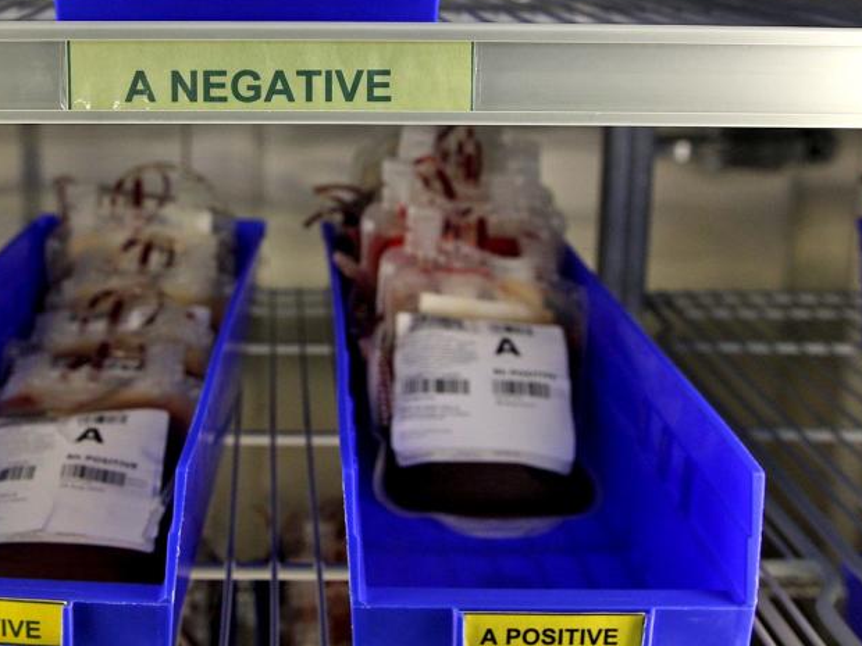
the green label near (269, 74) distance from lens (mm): 745
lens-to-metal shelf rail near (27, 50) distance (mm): 741
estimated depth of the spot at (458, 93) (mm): 745
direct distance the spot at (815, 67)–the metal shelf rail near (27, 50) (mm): 310
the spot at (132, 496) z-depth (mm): 880
